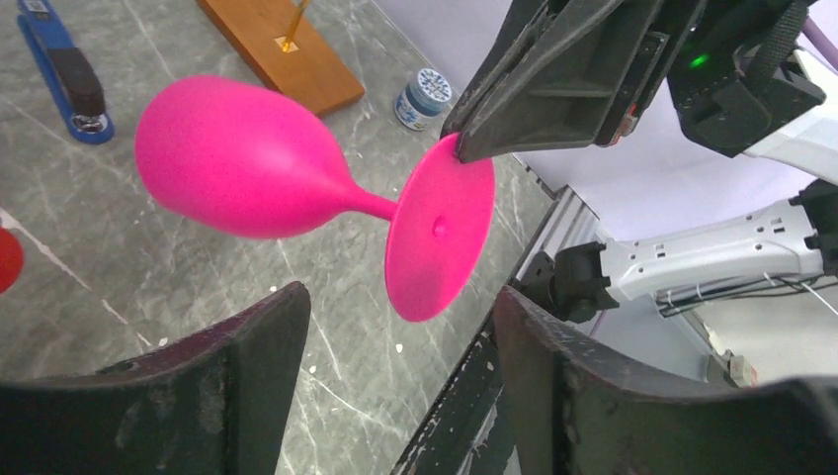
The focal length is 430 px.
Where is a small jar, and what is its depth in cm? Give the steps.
Pixel: (423, 99)
Edge pixels: (400, 121), (444, 78)
Apparent span = sqrt((444 - 400)^2 + (121 - 78)^2) = 62 px
Real span ≈ 9.0 cm
Depth = focal length * real span / apparent span = 430 * 9.0 / 62 = 62.4 cm
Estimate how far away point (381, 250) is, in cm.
54.7
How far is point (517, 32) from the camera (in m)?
0.16
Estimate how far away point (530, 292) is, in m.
0.61
